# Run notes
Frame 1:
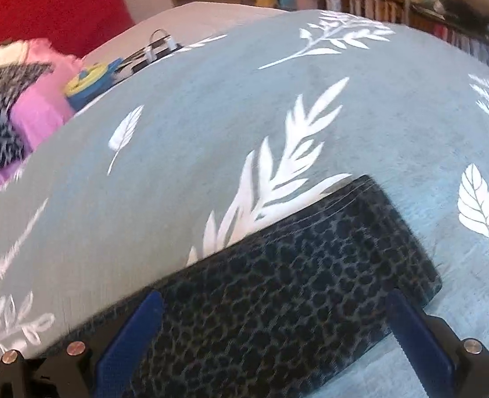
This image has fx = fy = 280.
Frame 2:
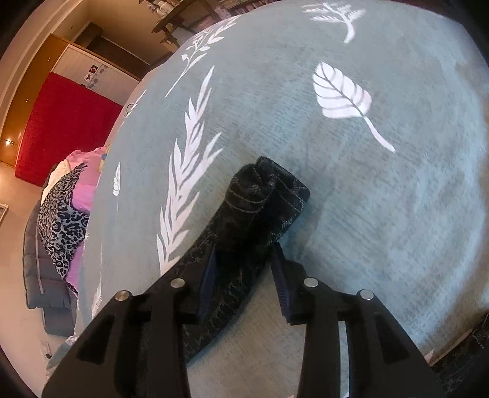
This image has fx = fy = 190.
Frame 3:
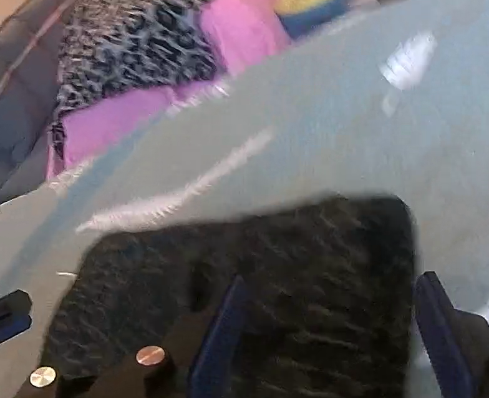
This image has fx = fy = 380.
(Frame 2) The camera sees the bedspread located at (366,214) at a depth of 0.094 m.
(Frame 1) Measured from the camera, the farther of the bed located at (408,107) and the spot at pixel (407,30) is the spot at pixel (407,30).
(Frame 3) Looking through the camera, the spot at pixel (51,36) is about 1.504 m away.
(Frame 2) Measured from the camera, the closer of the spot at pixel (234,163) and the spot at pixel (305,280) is the spot at pixel (305,280).
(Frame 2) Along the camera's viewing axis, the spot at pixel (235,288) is 0.111 m out.
